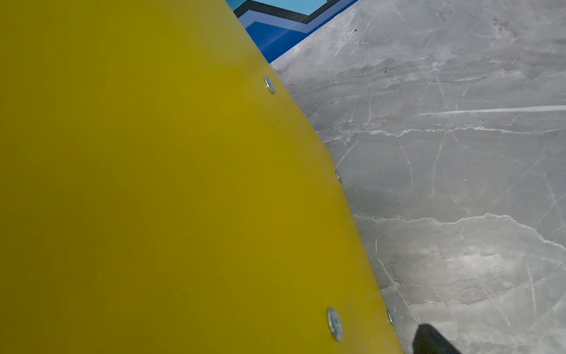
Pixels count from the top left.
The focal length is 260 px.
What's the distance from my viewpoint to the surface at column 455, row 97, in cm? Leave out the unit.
24.3
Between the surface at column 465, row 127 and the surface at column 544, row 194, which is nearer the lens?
surface at column 544, row 194
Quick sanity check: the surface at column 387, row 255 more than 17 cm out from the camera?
Yes
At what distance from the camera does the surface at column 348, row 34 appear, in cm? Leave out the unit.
34.5
